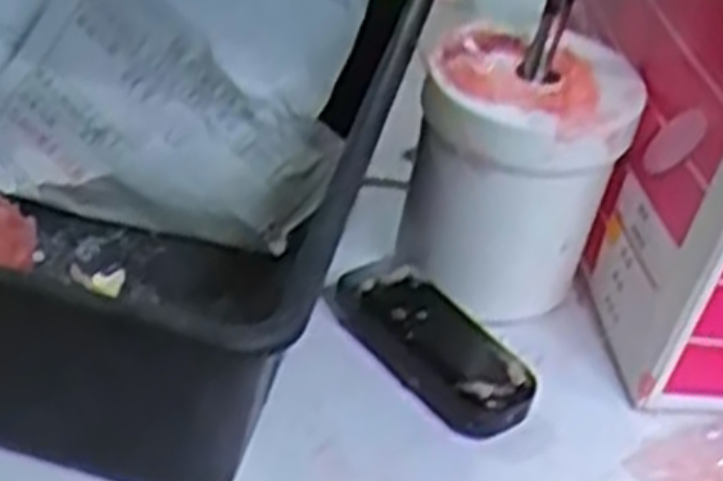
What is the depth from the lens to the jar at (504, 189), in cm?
32.5
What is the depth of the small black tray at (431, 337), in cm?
31.7
